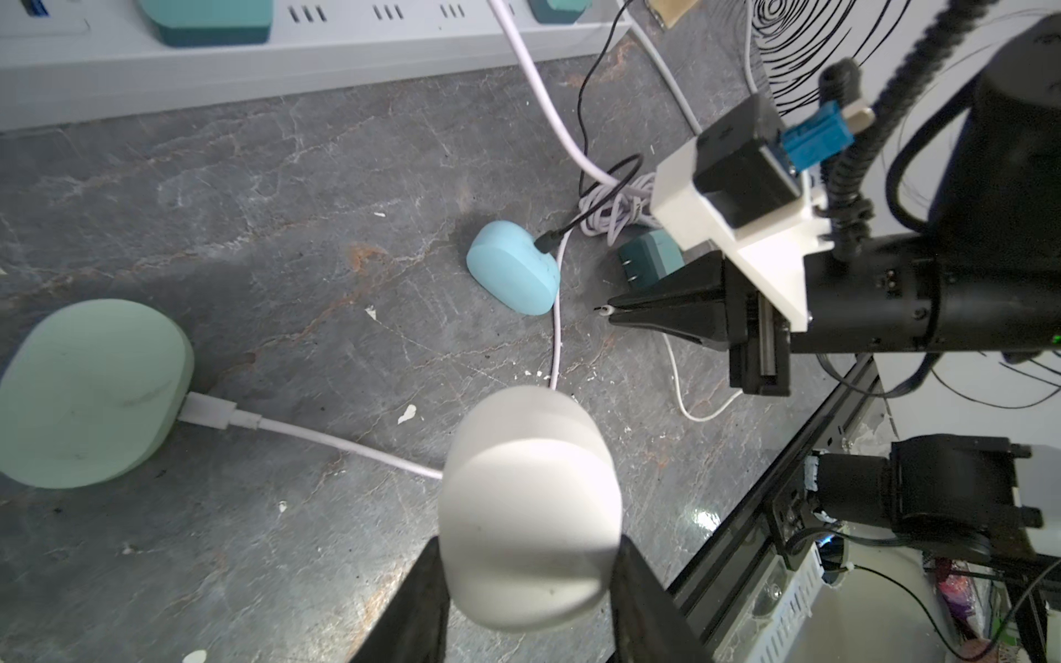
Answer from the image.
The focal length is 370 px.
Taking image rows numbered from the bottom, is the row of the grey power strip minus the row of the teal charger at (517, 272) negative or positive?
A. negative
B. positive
B.
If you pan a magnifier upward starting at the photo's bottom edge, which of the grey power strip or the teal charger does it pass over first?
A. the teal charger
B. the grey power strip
A.
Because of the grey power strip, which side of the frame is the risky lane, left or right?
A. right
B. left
B.
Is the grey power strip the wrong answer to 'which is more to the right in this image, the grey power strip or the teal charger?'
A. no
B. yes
B.
